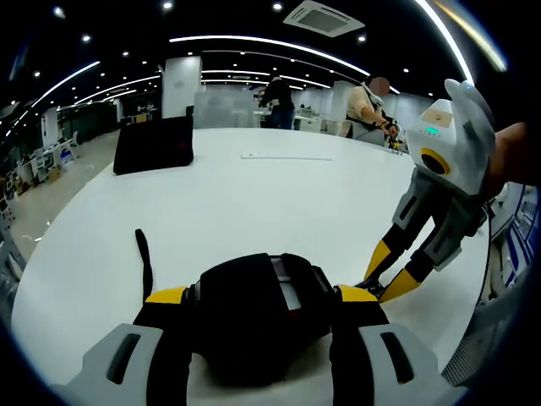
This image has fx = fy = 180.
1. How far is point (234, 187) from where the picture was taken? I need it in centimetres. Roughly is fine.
Roughly 34 cm from the viewpoint.
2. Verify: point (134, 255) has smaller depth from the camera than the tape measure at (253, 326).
no
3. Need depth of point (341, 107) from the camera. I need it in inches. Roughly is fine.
Estimated at 200 in.
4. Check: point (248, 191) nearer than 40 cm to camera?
yes
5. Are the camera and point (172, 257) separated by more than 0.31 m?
no
